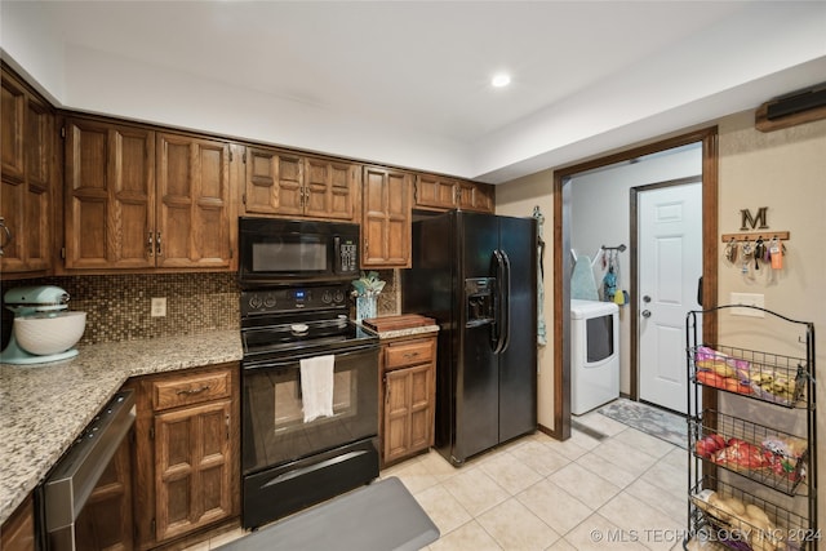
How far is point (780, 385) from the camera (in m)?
1.479
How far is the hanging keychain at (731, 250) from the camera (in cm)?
173.1
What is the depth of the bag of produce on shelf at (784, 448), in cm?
149.9
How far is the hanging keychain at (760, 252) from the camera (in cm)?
163.6
